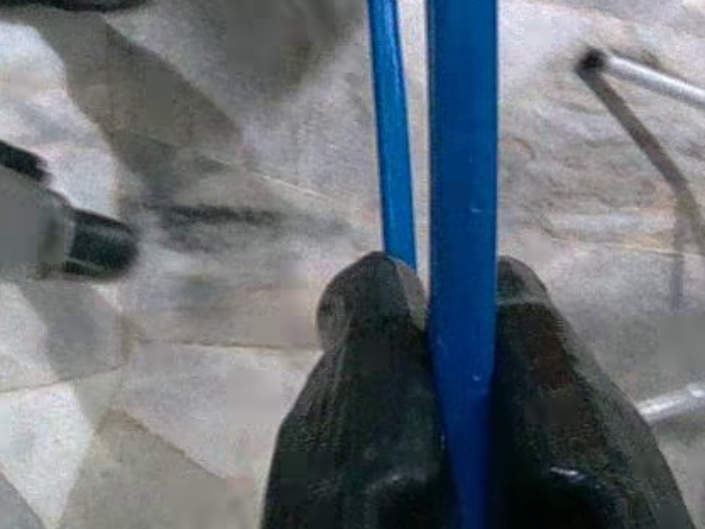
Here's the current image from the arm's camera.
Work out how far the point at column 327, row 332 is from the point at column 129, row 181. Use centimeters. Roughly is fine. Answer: I get 70 centimetres.
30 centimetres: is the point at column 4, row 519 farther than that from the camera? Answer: Yes
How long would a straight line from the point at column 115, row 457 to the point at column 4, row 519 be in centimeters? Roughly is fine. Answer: Straight line: 12 centimetres.
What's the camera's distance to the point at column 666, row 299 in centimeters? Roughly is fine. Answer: The point at column 666, row 299 sits about 88 centimetres away.
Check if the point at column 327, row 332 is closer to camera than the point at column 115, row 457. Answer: Yes
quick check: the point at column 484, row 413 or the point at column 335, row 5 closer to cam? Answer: The point at column 484, row 413 sits closer.
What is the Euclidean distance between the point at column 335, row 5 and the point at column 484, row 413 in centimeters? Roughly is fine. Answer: I'd say 78 centimetres.
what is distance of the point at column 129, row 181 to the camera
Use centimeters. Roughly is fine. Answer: 73 centimetres, roughly.
